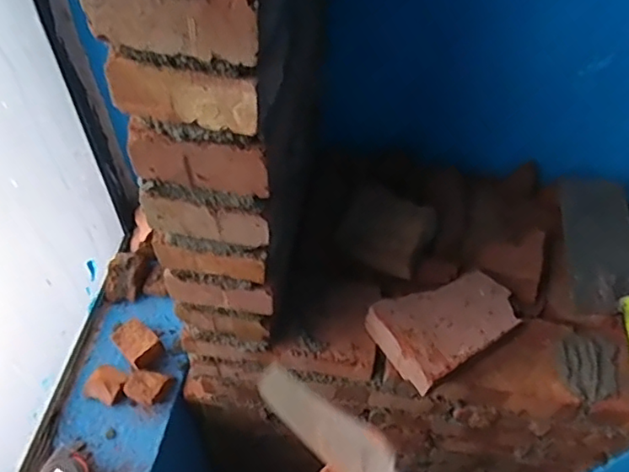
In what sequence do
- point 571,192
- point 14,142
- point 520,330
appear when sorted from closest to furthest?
point 14,142 → point 520,330 → point 571,192

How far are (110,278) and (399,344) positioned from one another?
1.605 ft

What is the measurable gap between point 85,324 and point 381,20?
0.590m

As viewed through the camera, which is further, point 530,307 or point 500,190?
point 500,190

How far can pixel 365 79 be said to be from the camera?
716 millimetres

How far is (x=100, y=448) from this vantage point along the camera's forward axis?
2.547ft

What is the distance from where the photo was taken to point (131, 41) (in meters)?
0.346

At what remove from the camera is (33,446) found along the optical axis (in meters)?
0.755

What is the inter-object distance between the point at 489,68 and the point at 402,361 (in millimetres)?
378

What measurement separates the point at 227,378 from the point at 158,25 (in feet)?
1.695

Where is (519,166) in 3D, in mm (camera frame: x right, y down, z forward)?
(287, -97, 816)

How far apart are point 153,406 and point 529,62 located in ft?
2.192

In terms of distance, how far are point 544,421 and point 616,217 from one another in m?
0.282

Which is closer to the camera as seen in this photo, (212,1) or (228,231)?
(212,1)

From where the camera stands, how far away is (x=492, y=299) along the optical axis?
0.659 m

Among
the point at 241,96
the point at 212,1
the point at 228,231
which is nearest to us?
the point at 212,1

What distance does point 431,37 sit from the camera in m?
0.700

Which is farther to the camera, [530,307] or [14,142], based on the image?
[530,307]

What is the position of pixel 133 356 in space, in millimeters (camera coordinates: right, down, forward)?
(-259, 172, 836)

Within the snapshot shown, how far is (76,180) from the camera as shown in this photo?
0.769m

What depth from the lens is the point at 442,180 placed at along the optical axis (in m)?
0.788

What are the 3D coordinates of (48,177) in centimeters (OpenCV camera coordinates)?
(-32.1, -7.1, 70.3)

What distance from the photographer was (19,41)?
600 mm
